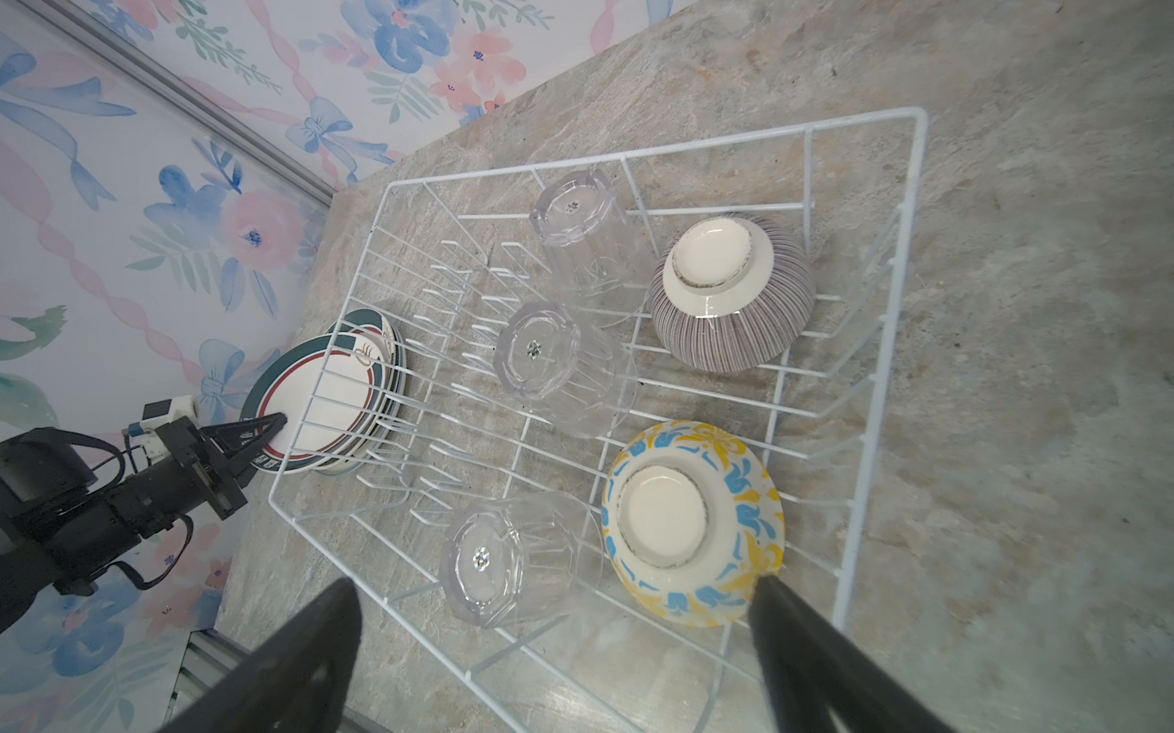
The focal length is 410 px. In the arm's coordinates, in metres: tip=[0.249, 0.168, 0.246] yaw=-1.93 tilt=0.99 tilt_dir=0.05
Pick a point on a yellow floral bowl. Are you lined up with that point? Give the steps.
Yellow floral bowl: at (694, 528)
Spot straight below the gripper: (706, 574)
Error right in the picture: about 0.000 m
Error up in the picture: about 0.021 m
Picture right, in the arm's axes = (cos(yaw), sin(yaw)) = (cos(-1.93), sin(-1.93)) = (-0.352, -0.936)
Picture up, in the arm's axes = (-sin(yaw), cos(yaw)) = (0.936, -0.352)
Move = error right * picture right + error up * picture up = 0.000 * (-0.352, -0.936) + 0.021 * (0.936, -0.352) = (0.020, -0.007) m
Goal = tip + move = (0.249, 0.168) + (0.020, -0.007) = (0.269, 0.161) m
Distance to move = sqrt(0.020^2 + (-0.007)^2) = 0.021 m
Lined up (within 0.02 m)? 0.021 >= 0.02, so no
